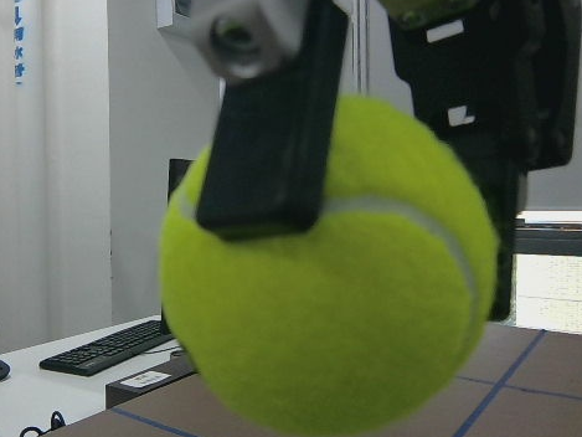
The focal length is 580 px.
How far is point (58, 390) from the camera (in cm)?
113.5
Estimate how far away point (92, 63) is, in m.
2.418
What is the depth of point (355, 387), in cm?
12.5
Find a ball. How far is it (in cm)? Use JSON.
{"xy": [325, 330], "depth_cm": 11.9}
